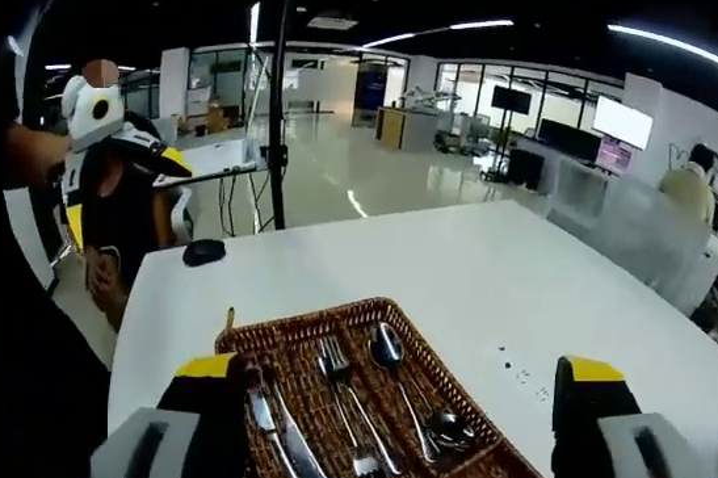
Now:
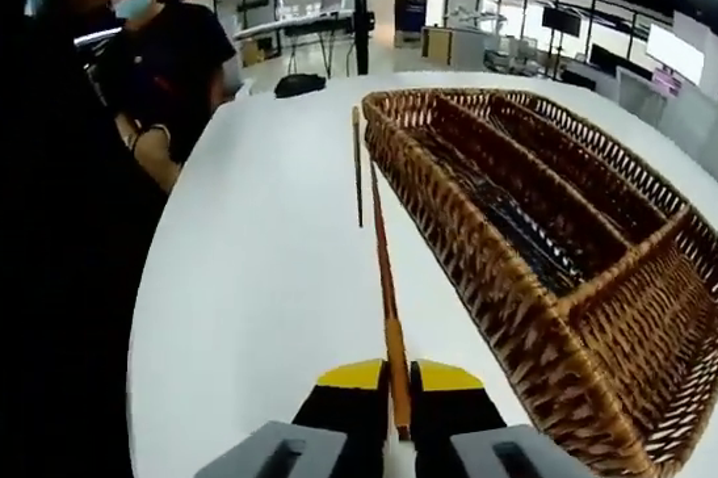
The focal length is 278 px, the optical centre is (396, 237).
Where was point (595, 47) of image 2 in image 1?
[545, 122]
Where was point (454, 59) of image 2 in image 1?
[405, 143]
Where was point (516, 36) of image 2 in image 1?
[470, 113]
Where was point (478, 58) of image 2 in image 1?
[429, 140]
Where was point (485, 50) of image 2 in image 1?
[437, 131]
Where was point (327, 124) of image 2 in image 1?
[210, 325]
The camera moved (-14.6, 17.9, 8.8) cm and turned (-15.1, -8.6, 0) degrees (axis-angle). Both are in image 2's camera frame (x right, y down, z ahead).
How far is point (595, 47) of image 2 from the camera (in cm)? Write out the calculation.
Match in image 1: (545, 122)
Lens distortion: too large to triangulate
Depth ≈ 286.4 cm
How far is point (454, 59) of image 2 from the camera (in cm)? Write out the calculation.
Match in image 1: (405, 143)
Lens distortion: too large to triangulate
Depth ≈ 413.3 cm
